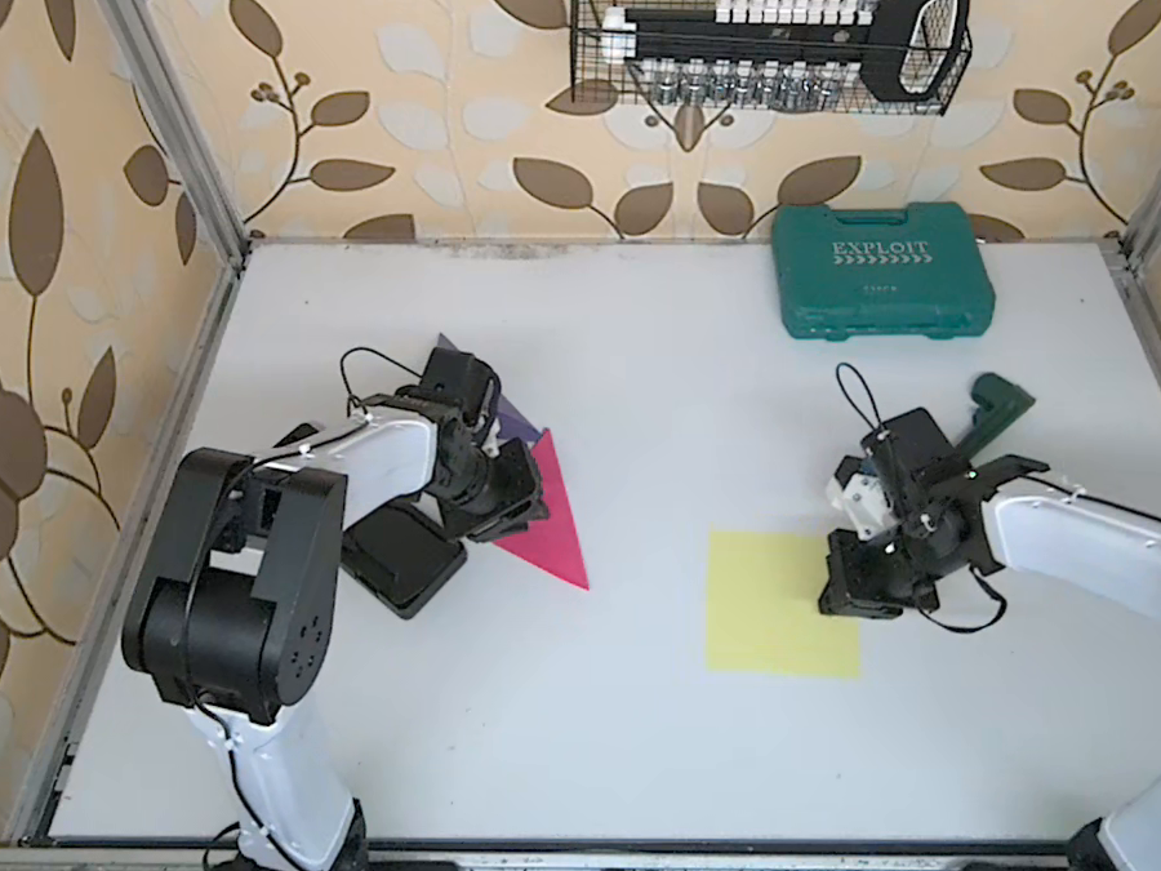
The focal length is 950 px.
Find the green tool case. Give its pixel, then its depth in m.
(881, 267), 1.138 m
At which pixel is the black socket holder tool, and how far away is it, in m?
(894, 36), 0.855 m
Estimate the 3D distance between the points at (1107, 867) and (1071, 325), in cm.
64.8
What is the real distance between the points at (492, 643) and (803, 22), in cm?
78.8
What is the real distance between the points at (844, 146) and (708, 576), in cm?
54.6
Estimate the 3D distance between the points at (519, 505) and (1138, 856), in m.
0.533
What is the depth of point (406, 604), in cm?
90.0
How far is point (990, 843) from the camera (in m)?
0.795
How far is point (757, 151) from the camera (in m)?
1.157
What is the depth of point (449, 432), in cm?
74.3
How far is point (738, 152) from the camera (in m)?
1.158
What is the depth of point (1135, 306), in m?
1.198
